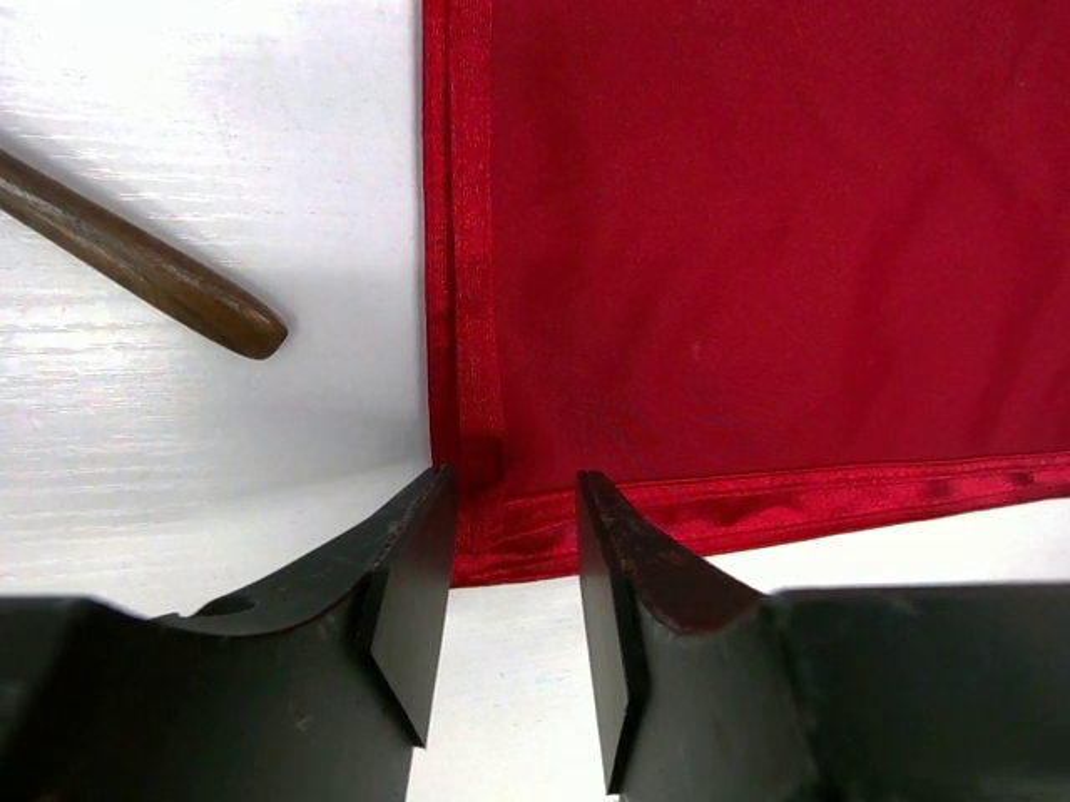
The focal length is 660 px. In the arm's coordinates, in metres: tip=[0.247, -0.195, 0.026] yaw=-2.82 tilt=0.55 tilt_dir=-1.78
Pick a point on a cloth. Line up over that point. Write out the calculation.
Cloth: pixel (748, 243)
Where the gripper would land: (498, 451)
Offset right in the picture ≈ 0.065 m
Offset up in the picture ≈ 0.047 m
Picture right, in the arm's axes = (cos(yaw), sin(yaw)) = (cos(-2.82), sin(-2.82)) = (-0.949, -0.316)
Picture up, in the arm's axes = (-sin(yaw), cos(yaw)) = (0.316, -0.949)
Move = offset right × picture right + offset up × picture up = 0.065 × (-0.949, -0.316) + 0.047 × (0.316, -0.949) = (-0.047, -0.065) m
Goal = tip + move = (0.247, -0.195) + (-0.047, -0.065) = (0.200, -0.260) m
Length of the move = √((-0.047)² + (-0.065)²) = 0.080 m
Lined up before the move (within 0.02 m)? 0.080 ≥ 0.02, so no
